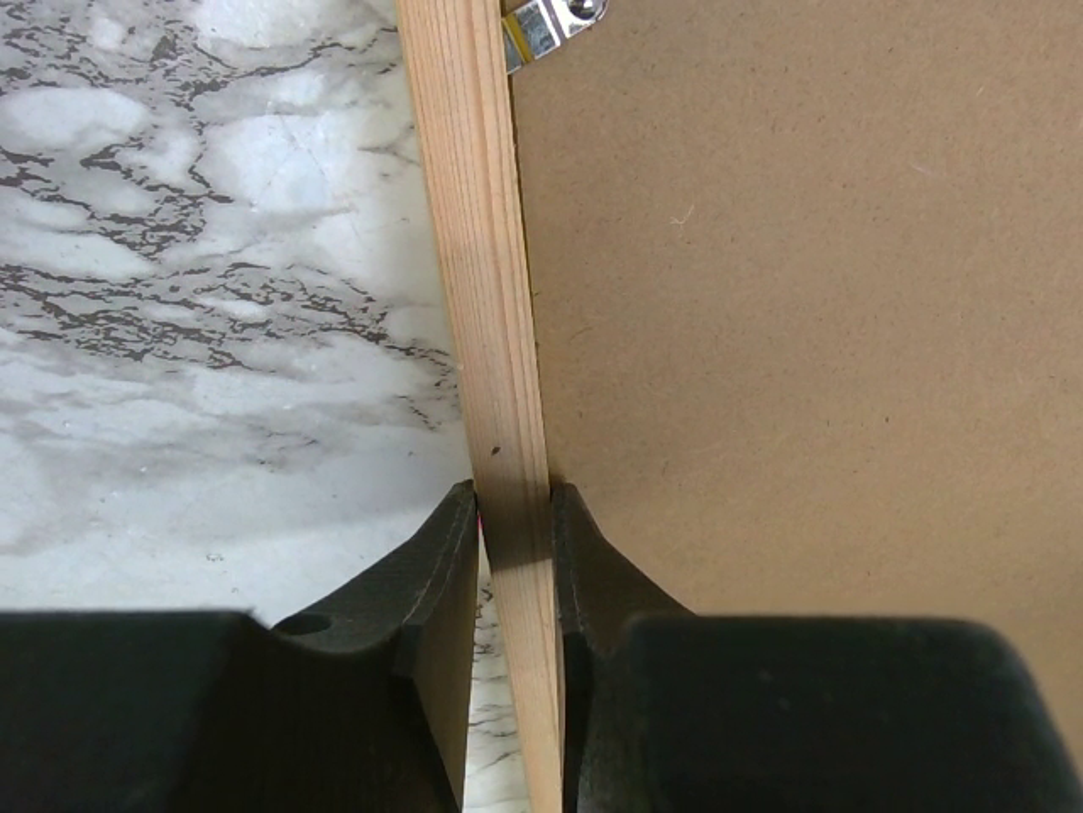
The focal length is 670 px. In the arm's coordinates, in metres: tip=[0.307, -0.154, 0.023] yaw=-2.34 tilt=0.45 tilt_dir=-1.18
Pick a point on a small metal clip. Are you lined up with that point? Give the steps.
Small metal clip: at (538, 26)
Where the gripper would land: (517, 498)
Gap right in the image ≈ 0.006 m
Gap up in the image ≈ 0.093 m
Image right, in the arm's axes = (cos(yaw), sin(yaw)) = (cos(-2.34), sin(-2.34)) = (-0.696, -0.718)
Image up, in the arm's axes = (-sin(yaw), cos(yaw)) = (0.718, -0.696)
Move = gap right · image right + gap up · image up = 0.006 · (-0.696, -0.718) + 0.093 · (0.718, -0.696) = (0.063, -0.069) m
New position = tip + move = (0.307, -0.154) + (0.063, -0.069) = (0.370, -0.223) m
Length of the move = √(0.063² + (-0.069)²) = 0.093 m
Lined up (within 0.02 m)? 0.093 ≥ 0.02, so no
